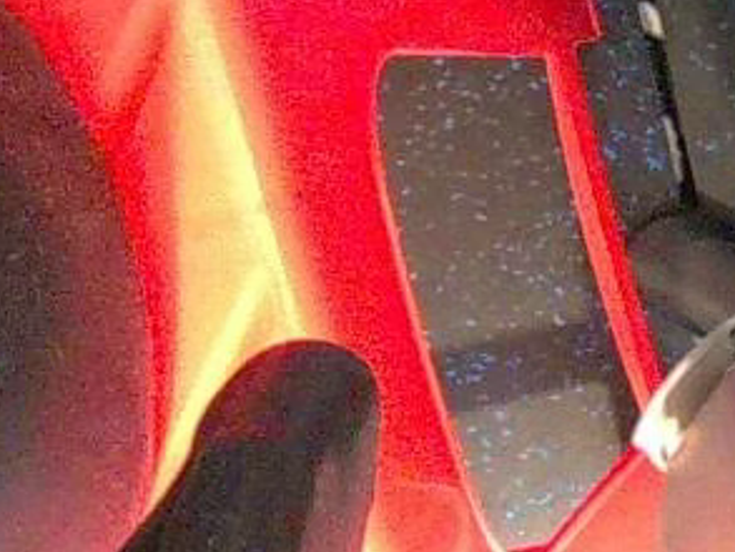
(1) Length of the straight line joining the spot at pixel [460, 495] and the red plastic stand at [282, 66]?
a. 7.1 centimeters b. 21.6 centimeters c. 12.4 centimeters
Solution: c
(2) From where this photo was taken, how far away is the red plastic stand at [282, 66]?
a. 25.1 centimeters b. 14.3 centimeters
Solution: a
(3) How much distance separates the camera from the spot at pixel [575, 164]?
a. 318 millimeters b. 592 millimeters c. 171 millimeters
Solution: b
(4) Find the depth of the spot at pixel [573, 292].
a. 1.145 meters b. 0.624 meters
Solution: b
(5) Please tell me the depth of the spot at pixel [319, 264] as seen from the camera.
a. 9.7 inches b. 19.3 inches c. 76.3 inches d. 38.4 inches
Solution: a
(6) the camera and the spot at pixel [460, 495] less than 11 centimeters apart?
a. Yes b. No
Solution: b
